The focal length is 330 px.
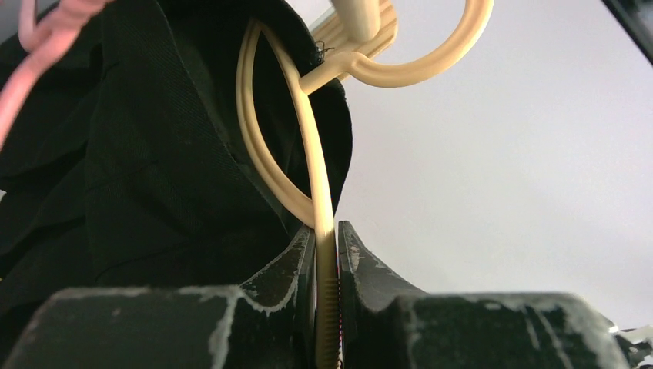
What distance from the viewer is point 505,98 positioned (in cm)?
62.5

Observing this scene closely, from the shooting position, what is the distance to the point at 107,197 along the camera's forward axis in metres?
0.161

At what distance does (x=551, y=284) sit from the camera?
62.4 centimetres

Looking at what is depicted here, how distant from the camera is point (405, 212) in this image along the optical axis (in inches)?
26.76

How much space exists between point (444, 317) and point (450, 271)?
69.7 cm

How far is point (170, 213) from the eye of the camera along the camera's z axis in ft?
0.517

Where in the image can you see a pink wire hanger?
(45, 23)

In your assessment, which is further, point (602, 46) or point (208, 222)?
point (602, 46)

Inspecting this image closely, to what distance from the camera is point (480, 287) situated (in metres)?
0.658

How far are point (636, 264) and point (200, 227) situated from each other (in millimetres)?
753

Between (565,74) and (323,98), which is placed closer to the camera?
(323,98)

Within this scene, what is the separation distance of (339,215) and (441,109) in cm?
29.7

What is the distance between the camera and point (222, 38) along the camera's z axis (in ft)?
0.544

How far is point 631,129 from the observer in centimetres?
58.2

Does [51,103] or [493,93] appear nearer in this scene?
[51,103]

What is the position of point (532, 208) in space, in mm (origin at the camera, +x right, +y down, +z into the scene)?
(378, 43, 622)

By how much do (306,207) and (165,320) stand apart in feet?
0.347

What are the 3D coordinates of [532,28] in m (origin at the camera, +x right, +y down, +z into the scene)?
(0.371, -0.292, 0.609)
